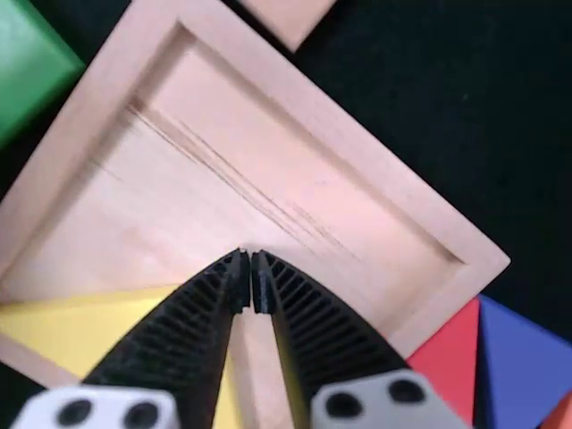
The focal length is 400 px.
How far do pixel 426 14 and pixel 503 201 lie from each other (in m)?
0.063

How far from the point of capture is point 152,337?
0.306 feet

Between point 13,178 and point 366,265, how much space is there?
11.8 cm

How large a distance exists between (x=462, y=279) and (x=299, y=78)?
0.084m

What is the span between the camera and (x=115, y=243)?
13.4cm

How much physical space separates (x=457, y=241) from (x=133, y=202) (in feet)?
0.344

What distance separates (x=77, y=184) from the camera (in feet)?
0.421

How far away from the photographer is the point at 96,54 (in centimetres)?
11.9

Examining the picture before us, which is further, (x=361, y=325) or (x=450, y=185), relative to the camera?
(x=450, y=185)

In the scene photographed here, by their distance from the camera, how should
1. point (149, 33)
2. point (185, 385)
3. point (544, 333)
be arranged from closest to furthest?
1. point (185, 385)
2. point (149, 33)
3. point (544, 333)

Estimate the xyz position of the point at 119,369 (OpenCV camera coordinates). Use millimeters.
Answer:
(-34, 34, 85)

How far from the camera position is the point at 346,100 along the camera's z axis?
0.122m

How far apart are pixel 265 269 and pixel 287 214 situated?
0.022 meters

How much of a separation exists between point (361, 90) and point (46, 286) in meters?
0.121

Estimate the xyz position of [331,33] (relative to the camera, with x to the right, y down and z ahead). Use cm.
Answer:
(1.4, -5.0, 11.7)

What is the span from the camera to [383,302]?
0.141m

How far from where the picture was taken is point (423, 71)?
11.8 centimetres

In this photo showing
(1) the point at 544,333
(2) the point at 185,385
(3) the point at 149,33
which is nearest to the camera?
(2) the point at 185,385

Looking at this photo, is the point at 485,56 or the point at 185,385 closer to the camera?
the point at 185,385

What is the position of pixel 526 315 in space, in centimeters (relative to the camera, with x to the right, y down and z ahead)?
(8.5, 3.7, 14.2)

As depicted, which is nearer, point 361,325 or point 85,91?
point 361,325

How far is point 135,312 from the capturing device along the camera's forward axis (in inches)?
5.31

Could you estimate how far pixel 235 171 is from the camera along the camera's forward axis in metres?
0.128
